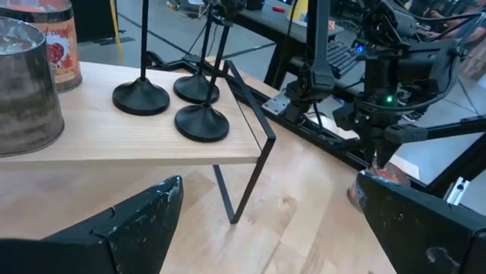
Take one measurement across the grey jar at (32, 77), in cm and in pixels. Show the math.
Real span ≈ 10.6 cm
Edges: (32, 26), (32, 151)
Span in pixels = 151 - 26 = 125 px
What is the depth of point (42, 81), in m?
0.19
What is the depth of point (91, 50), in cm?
231.0
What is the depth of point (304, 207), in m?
0.46
